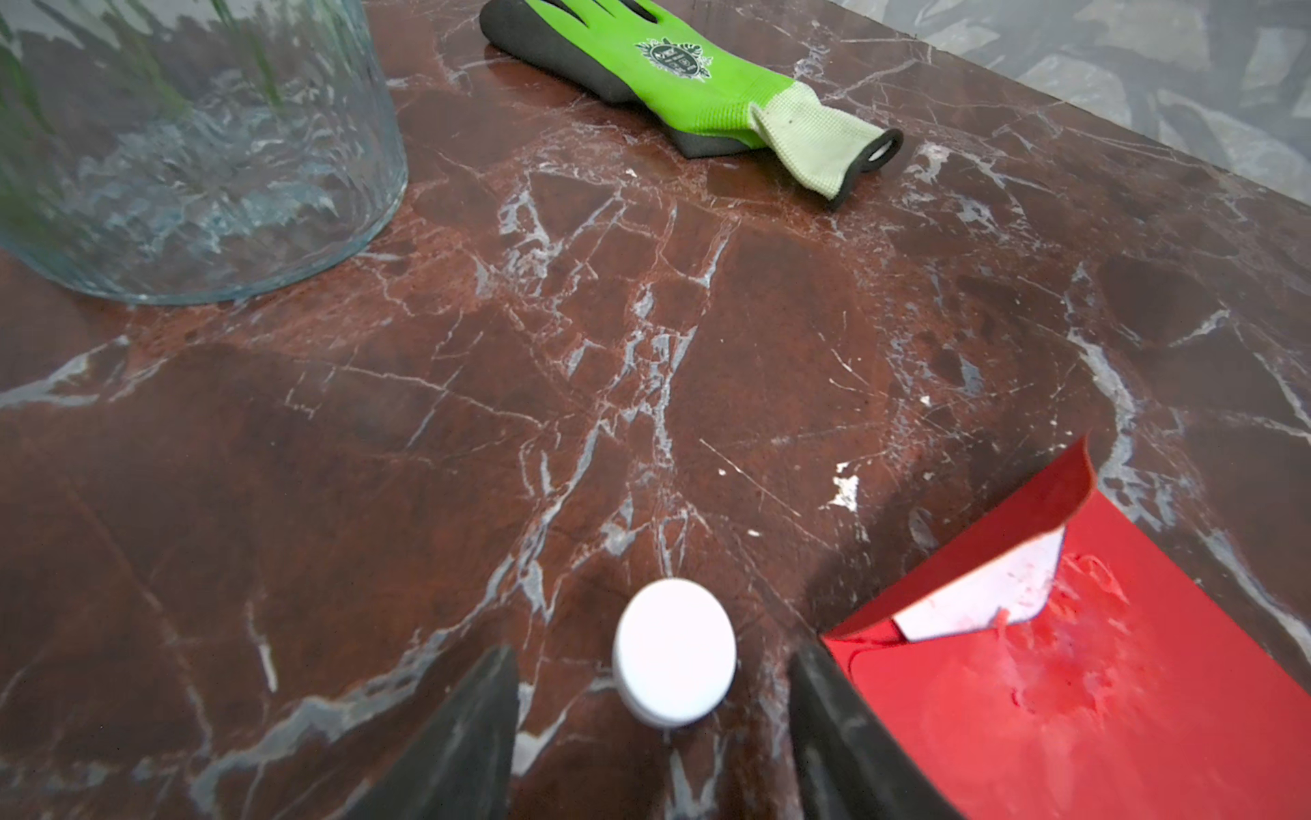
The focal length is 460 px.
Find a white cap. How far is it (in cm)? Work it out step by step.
Location: (675, 661)
Opposite edges: (611, 669), (735, 636)
Apparent size = √((735 - 611)² + (669 - 636)²) = 128 px
True size ≈ 2.5 cm
Depth = focal length · true size / apparent size = 460 · 2.5 / 128 = 9.0 cm
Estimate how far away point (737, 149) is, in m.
0.235
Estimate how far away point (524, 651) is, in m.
0.105
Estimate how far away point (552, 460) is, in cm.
13.2
